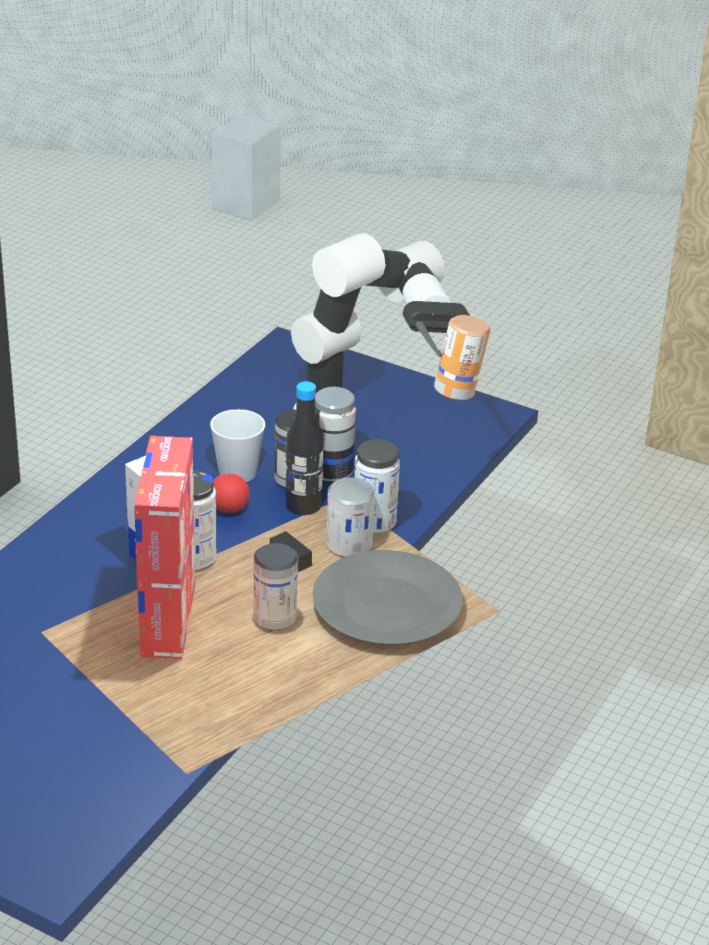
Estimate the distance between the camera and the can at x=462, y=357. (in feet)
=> 9.4
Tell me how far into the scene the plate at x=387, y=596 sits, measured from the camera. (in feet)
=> 9.4
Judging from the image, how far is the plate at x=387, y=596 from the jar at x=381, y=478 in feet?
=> 0.6
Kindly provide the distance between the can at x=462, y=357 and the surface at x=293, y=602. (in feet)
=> 1.5
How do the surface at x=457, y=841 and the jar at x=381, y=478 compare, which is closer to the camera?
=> jar at x=381, y=478
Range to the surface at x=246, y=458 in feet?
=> 10.0
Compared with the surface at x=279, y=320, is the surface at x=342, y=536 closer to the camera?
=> Yes
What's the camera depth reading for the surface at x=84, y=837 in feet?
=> 7.9
